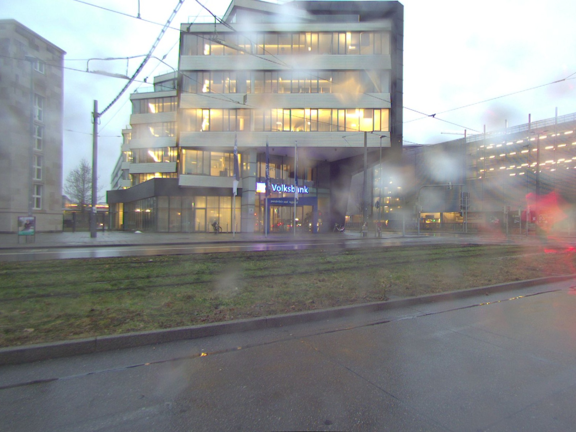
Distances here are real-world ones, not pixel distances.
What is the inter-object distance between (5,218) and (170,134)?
28989mm

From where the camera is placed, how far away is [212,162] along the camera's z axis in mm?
37106

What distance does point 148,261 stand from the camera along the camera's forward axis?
1113 centimetres

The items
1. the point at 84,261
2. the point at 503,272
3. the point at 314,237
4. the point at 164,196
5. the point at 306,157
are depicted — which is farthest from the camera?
the point at 306,157

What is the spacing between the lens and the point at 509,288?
7.40 metres

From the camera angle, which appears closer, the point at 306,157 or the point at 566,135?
the point at 306,157

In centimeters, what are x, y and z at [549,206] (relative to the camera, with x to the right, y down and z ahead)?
(5564, -202, 7220)

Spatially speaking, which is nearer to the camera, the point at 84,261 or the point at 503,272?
the point at 503,272

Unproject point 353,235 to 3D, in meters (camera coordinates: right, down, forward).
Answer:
(5.07, 1.42, 26.99)

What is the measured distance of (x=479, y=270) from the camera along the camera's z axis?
364 inches

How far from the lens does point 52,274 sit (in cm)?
859

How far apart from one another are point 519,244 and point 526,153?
72000 mm

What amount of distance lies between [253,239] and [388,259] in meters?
11.3

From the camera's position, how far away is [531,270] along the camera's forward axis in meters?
9.22

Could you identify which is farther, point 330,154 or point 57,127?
point 330,154

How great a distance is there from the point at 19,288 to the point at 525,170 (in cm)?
9119

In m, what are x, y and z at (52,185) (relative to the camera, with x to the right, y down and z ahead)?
(-20.23, -2.48, 31.93)

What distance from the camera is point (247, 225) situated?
3638 cm

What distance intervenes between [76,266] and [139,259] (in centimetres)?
224

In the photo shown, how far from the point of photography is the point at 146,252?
44.5 ft

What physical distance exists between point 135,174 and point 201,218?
79.1 ft

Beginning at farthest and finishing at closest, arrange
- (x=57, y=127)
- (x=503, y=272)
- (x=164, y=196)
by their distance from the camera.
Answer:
(x=164, y=196), (x=57, y=127), (x=503, y=272)

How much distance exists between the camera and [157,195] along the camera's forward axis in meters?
39.1
